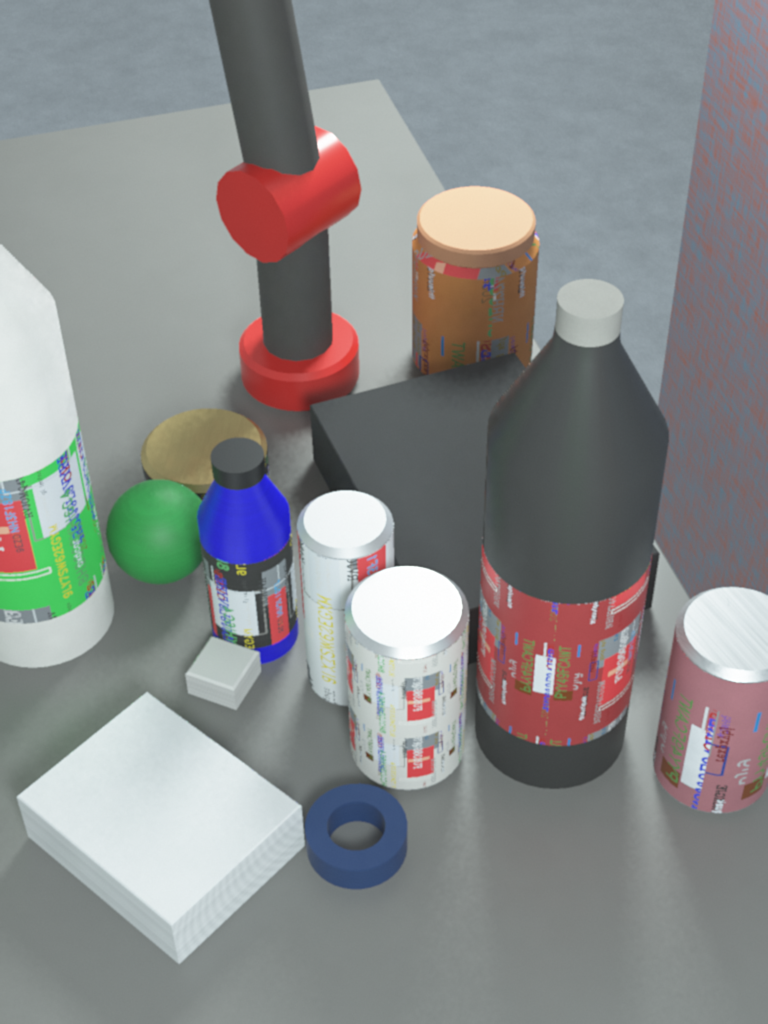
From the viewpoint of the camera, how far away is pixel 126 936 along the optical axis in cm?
83.3

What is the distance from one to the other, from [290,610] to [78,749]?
0.156 meters

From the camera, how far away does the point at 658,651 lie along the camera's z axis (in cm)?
97.0

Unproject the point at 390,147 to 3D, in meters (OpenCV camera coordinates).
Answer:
(0.006, -0.322, 1.394)

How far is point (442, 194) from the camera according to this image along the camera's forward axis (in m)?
1.116

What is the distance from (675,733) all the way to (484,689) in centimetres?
10.7

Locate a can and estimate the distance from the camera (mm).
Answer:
(331,573), 859 mm

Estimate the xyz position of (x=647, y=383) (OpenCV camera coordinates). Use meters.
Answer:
(0.421, -0.205, 2.522)

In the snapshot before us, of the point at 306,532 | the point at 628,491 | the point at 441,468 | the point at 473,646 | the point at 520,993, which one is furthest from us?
the point at 441,468

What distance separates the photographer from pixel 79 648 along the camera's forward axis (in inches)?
38.21

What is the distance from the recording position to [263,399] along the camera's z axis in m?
1.135

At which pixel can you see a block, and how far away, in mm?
[223,672], 936 mm

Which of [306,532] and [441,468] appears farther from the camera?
[441,468]

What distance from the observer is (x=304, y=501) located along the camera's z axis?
1.070 metres

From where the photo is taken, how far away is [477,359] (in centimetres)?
112.4

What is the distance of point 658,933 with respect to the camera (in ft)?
2.724

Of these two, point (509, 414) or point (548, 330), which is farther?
point (548, 330)

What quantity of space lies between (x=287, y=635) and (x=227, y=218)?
0.954 ft

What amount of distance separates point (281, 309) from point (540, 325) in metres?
1.585
